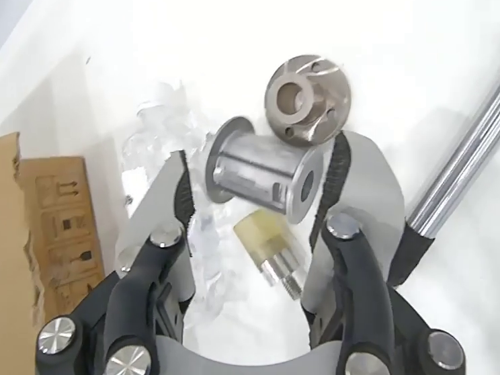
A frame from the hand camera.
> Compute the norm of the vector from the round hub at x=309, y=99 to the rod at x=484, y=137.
9 cm
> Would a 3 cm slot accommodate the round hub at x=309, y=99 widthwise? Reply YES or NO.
NO
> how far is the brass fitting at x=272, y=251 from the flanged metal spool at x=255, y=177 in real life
6 cm
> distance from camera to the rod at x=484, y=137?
15 cm
